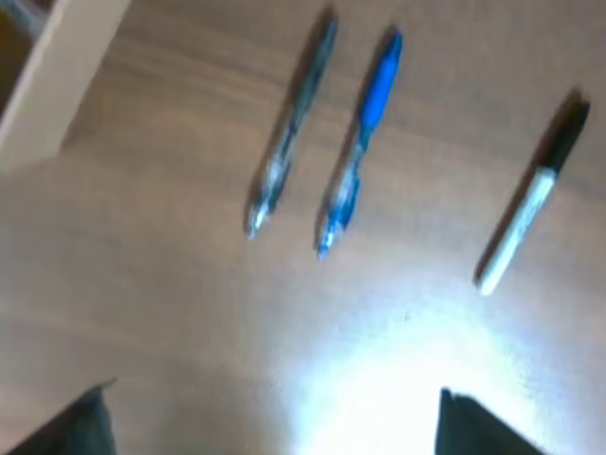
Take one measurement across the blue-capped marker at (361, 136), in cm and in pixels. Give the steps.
True size ≈ 14.6 cm
Edge pixels: (324, 256), (394, 31)
Apparent size = √((394 - 324)² + (256 - 31)²) = 236 px
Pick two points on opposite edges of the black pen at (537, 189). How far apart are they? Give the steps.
True size ≈ 14.1 cm
Edge pixels: (480, 292), (587, 100)
Apparent size = √((587 - 480)² + (292 - 100)²) = 220 px
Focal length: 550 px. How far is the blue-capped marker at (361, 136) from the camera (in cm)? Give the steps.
Distance = focal length × true size / apparent size = 550 × 14.6 / 236 = 34.0 cm
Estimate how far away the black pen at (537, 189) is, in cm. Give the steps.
Distance = focal length × true size / apparent size = 550 × 14.1 / 220 = 35.2 cm
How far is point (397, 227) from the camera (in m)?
0.364
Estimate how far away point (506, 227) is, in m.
0.369
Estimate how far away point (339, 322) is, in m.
0.379
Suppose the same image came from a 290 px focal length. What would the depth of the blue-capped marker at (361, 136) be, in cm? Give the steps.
Distance = focal length × true size / apparent size = 290 × 14.6 / 236 = 17.9 cm
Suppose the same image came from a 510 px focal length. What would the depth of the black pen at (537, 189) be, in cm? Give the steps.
Distance = focal length × true size / apparent size = 510 × 14.1 / 220 = 32.7 cm
